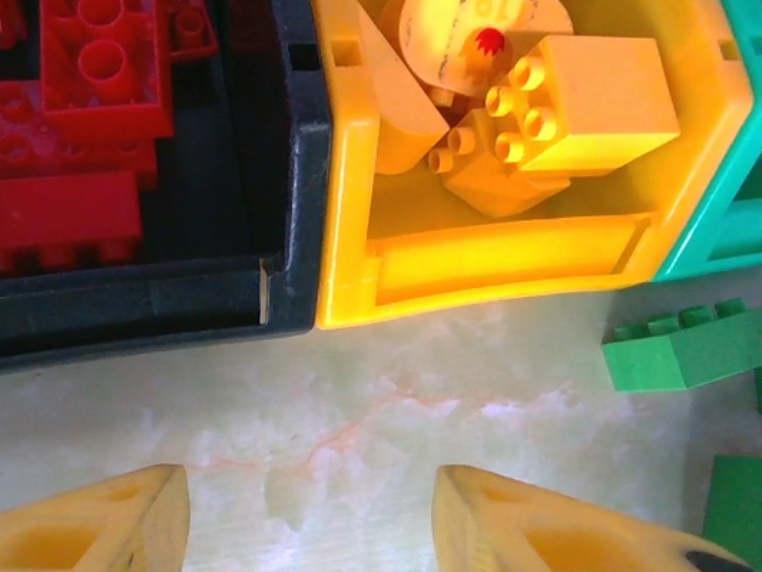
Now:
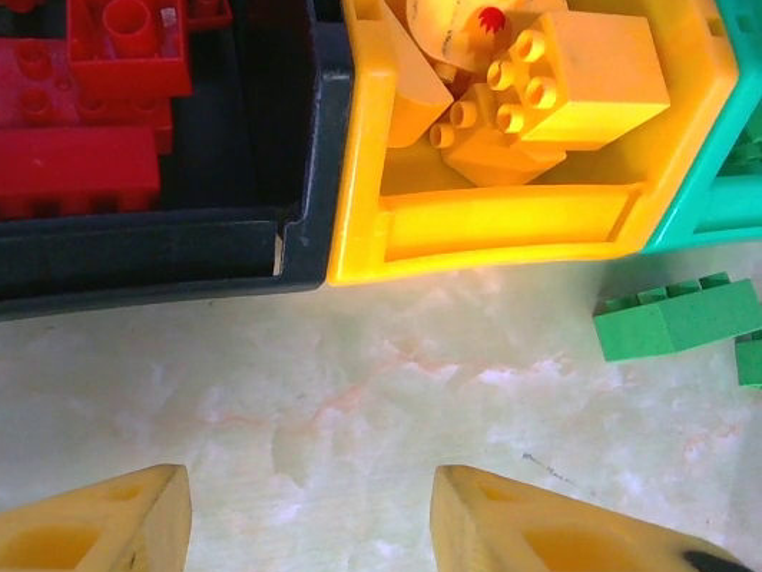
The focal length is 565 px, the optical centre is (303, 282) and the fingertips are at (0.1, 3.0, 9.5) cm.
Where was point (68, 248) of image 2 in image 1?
[46, 307]
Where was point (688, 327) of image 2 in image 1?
[701, 357]
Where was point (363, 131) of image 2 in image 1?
[345, 181]
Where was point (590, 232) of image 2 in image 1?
[596, 264]
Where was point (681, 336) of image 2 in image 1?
[693, 367]
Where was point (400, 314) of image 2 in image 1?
[398, 348]
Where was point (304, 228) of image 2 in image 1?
[288, 278]
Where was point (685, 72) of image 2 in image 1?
[695, 98]
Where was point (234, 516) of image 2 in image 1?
[226, 563]
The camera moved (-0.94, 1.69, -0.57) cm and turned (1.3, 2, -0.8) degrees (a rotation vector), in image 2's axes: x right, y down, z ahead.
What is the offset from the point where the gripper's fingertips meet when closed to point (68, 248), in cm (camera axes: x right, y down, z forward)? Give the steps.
Same point in image 1: (46, 307)
Lens distortion: small
Corrected for the turn = (46, 307) rotated by (-1.3, -2, 0.8) degrees = (21, 317)
Disparity in y = 317 - 248 = 69 px
Pixels from centre = 317 - 282 = 35 px
Depth = (focal length * move down - pixels from centre * move ahead) / disparity = (565 * 1.69 - 35 * (-0.57)) / 69 = (954.85 - (-19.95)) / 69 = 974.8 / 69 = 14.1 cm
Right of the camera = (x - centre x) * depth / focal length = (68 - 303) * 14.1 / 565 = -5.9 cm
Down from the camera = (y - centre y) * depth / focal length = (248 - 282) * 14.1 / 565 = -0.8 cm
Offset = (right, down, depth) - fingertips = (-5.9, -0.8, 14.1) - (0.1, 3.0, 9.5) = (-6.0, -3.8, 4.6) cm
If I closed now, would that point be between the fingertips? no
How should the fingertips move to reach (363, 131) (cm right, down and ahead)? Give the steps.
Same point in image 1: (345, 181)
Lens distortion: small
Corrected for the turn = (345, 181) rotated by (-1.3, -2, 0.8) degrees = (326, 195)
Disparity in y = 195 - 131 = 64 px
Pixels from centre = 195 - 282 = -87 px
Depth = (focal length * move down - pixels from centre * move ahead) / disparity = (565 * 1.69 - (-87) * (-0.57)) / 64 = (954.85 - 49.59) / 64 = 905.26 / 64 = 14.1 cm
Right of the camera = (x - centre x) * depth / focal length = (363 - 303) * 14.1 / 565 = 1.5 cm
Down from the camera = (y - centre y) * depth / focal length = (131 - 282) * 14.1 / 565 = -3.8 cm
Offset = (right, down, depth) - fingertips = (1.5, -3.8, 14.1) - (0.1, 3.0, 9.5) = (1.4, -6.8, 4.6) cm
If I closed now, would that point be between the fingertips? no
